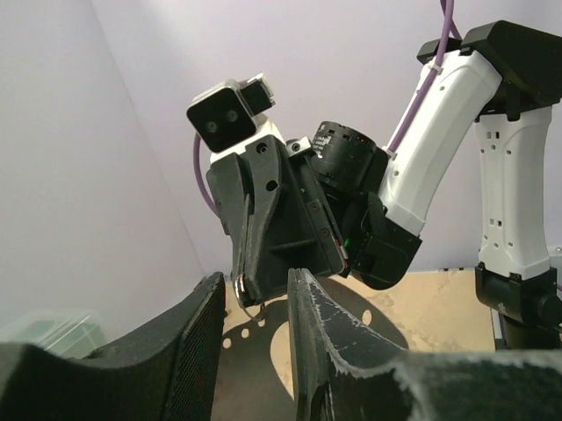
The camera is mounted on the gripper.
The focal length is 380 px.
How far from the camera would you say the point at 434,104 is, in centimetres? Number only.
36
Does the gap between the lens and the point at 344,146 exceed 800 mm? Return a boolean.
false
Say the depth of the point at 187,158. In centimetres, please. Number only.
98
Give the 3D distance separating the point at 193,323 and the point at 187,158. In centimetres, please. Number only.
93
